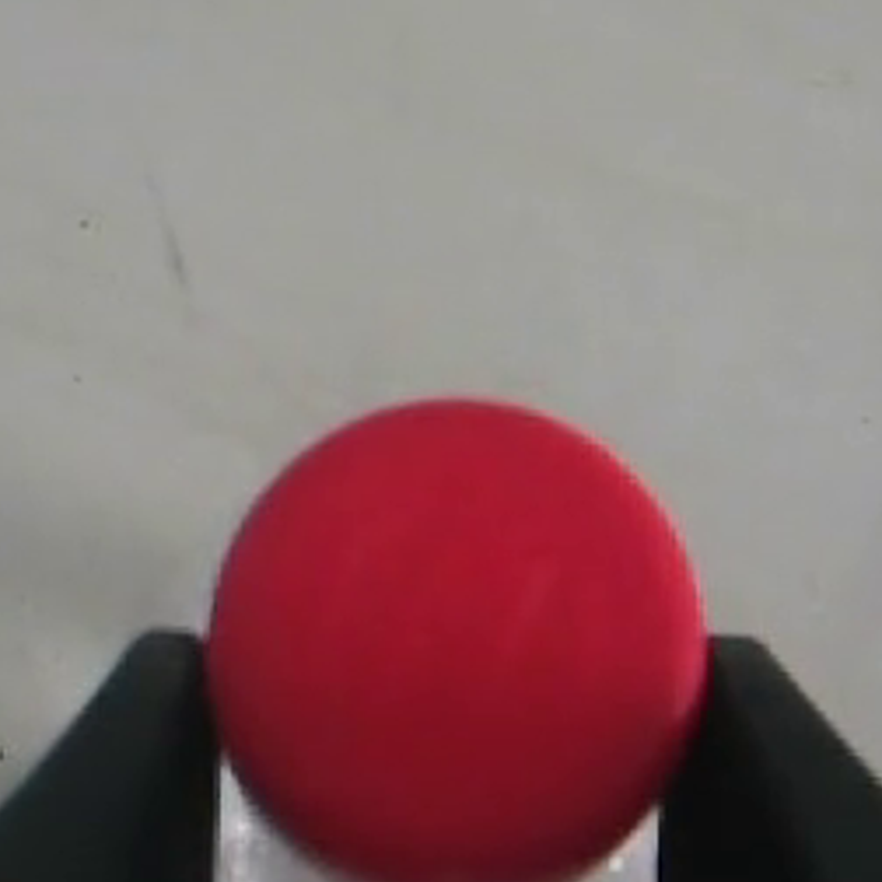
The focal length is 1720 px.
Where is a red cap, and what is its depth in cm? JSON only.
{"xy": [456, 603], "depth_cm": 10.9}
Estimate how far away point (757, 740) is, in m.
0.10
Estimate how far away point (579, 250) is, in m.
0.38
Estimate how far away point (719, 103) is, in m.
0.40
